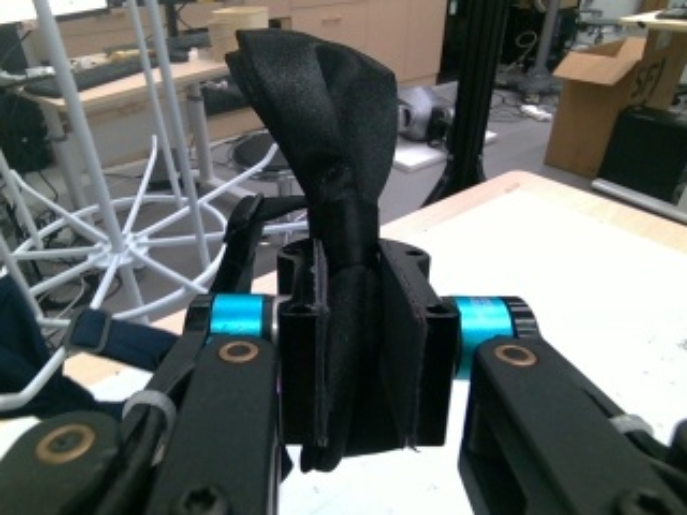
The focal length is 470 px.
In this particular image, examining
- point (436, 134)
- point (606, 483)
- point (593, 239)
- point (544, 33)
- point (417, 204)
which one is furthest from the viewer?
point (544, 33)

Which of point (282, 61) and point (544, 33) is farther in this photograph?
point (544, 33)

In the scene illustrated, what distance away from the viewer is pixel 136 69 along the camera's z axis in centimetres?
137.6

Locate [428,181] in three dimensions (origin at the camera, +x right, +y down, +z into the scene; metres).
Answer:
(0.392, -0.358, 2.228)

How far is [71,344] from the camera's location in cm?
14.7

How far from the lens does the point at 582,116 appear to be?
2145mm

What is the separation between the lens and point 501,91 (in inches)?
135.90

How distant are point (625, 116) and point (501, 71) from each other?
1740 millimetres

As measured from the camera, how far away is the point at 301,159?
0.087m

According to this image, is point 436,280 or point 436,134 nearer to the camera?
point 436,280

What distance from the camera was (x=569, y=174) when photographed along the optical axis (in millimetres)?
2273

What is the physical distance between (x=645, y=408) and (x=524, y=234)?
10.45 inches

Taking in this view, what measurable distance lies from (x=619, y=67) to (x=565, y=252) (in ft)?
5.771

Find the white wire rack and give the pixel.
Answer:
(119,252)

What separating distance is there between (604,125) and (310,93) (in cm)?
235.4

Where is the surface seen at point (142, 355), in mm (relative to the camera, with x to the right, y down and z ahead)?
(-73, 36, 164)

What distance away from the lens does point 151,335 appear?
16.8cm

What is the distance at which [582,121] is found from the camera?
2.151 metres
